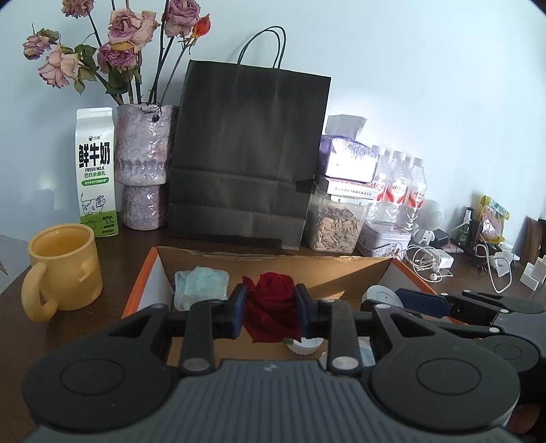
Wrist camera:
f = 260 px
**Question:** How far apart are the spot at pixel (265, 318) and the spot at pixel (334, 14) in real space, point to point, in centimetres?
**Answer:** 61.7cm

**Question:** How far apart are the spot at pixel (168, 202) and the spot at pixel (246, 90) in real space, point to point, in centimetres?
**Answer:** 24.3cm

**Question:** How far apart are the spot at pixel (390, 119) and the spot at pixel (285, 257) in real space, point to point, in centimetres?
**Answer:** 44.9cm

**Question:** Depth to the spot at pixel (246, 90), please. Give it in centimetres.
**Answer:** 39.2cm

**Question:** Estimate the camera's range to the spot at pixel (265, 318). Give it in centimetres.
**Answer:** 13.4cm

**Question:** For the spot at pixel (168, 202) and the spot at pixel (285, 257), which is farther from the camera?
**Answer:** the spot at pixel (168, 202)

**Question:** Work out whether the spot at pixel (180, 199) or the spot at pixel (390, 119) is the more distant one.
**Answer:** the spot at pixel (390, 119)

